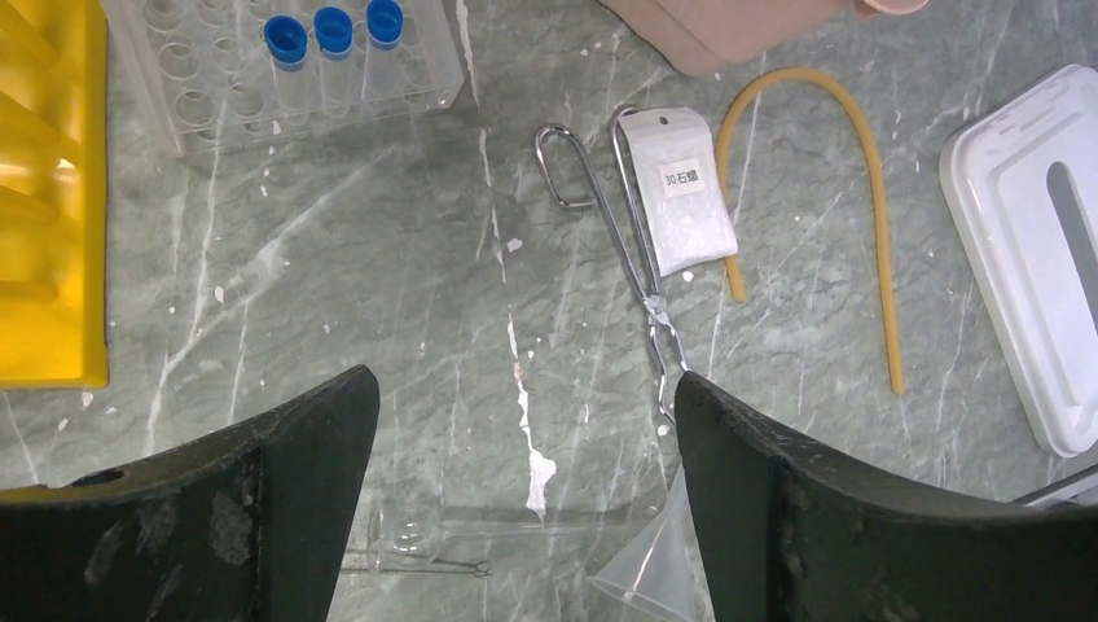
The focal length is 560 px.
Explaining to a person looking back at the camera: is the white packet @ (668, 135) on their right or left relative to the blue cap @ (386, 35)?
=> left
If a photographer sorted just the blue cap @ (386, 35) and the white packet @ (668, 135) into near and far layers, would the white packet @ (668, 135) go in the foreground or the background?
=> the background
After releasing the white packet @ (668, 135), which way in the camera image should the wrist move to get to the blue cap @ (386, 35), left or right?
=> left
